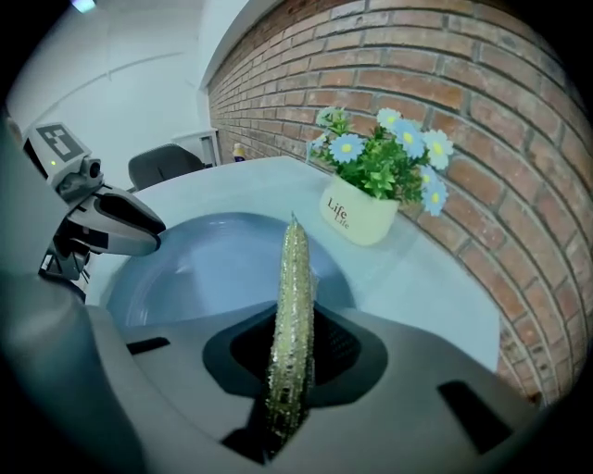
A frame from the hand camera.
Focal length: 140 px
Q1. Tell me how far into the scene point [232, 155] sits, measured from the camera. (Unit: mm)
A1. Somewhere near 1164 millimeters.

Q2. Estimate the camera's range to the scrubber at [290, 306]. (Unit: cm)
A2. The scrubber at [290, 306] sits about 7 centimeters away.

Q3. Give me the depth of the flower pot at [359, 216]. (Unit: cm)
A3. Somewhere near 18 centimeters.

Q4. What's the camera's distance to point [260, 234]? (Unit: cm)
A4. Maybe 18 centimeters.

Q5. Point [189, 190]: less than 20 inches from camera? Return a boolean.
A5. true

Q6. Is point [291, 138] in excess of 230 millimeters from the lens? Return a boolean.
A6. true

